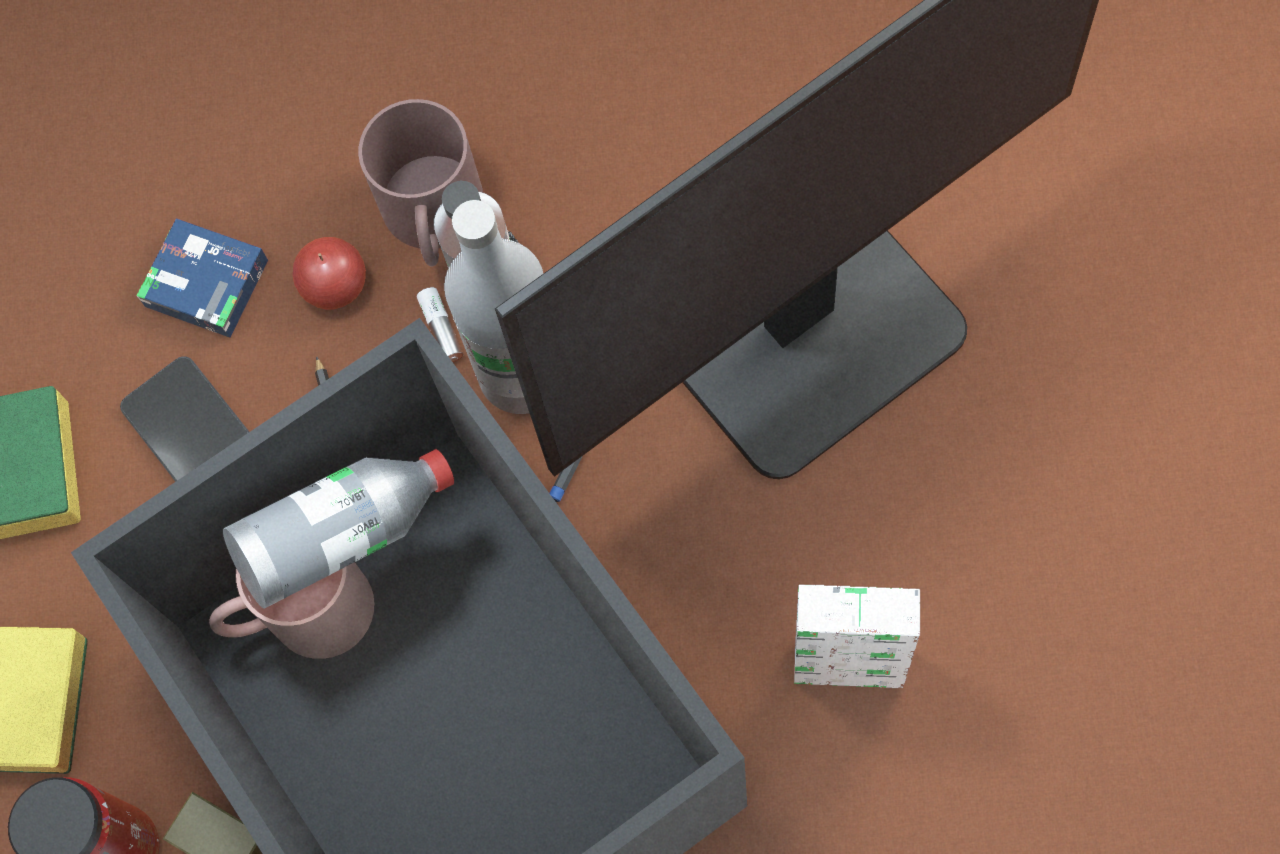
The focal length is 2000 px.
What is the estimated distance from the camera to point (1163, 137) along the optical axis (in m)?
1.721

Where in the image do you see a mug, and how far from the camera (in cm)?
[415,164], 175.1 cm

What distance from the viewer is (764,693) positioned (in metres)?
1.583

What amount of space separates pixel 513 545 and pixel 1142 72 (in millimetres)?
685

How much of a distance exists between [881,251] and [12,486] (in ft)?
2.450

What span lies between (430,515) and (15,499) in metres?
0.339

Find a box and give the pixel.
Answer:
[202, 277]

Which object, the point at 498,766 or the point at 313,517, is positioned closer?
the point at 313,517

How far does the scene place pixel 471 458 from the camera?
5.443 feet

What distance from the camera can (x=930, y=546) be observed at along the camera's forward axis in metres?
1.614

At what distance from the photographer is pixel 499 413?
167.4 cm

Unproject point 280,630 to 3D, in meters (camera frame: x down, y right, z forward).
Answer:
(0.155, -0.274, 1.524)

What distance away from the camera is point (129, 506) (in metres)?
1.666

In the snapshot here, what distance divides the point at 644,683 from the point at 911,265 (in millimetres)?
428

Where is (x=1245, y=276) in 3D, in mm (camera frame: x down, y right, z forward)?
(-126, 507, 1674)

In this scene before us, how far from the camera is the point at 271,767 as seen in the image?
158.4 centimetres

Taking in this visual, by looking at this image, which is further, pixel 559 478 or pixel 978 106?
pixel 559 478

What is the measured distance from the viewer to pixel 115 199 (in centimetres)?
176.2
